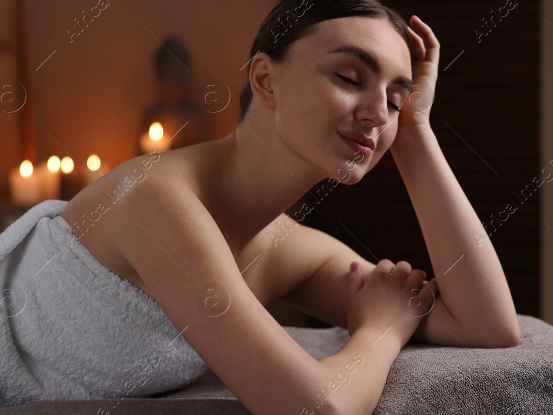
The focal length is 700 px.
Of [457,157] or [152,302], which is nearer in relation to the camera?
[152,302]

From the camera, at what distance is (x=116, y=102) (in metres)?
3.37

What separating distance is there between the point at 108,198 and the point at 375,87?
421mm

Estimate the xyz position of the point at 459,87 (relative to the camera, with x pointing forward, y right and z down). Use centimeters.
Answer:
(298, 79, -52)

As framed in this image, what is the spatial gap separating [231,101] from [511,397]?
2.54 m

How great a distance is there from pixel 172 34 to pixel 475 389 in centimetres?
266

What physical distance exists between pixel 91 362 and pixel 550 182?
6.06ft

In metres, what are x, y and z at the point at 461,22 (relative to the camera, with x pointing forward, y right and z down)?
(2.97, 0.79, -0.79)

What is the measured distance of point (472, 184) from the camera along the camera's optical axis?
9.84ft

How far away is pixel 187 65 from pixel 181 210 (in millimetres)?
2462

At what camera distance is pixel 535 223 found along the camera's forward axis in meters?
2.95

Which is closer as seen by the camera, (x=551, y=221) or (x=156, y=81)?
(x=551, y=221)

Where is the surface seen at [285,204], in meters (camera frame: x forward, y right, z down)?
(1.19, 0.02, 0.00)

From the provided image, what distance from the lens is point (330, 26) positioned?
1.04 meters

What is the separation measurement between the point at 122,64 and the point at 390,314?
2.56 metres

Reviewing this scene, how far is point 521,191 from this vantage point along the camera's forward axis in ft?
9.69

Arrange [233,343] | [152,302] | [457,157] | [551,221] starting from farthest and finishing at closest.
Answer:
[457,157] → [551,221] → [152,302] → [233,343]

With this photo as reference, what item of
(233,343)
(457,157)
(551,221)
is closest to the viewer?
(233,343)

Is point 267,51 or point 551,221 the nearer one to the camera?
point 267,51

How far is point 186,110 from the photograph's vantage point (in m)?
3.28

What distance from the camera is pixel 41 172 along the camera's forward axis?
3.03 metres

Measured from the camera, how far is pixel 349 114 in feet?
3.35

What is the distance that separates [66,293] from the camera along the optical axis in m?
1.06
